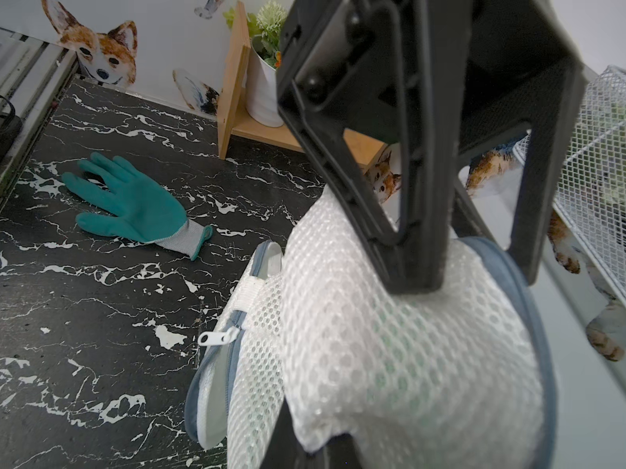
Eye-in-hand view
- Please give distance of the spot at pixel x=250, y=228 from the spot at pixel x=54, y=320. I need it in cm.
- Estimated: 29 cm.
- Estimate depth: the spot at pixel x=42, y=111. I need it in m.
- The camera is 0.45 m from the spot at pixel x=42, y=111.
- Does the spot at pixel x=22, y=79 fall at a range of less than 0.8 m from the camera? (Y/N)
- Y
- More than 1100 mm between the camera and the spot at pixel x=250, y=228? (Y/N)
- N
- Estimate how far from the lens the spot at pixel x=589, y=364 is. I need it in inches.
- 14 in, roughly.
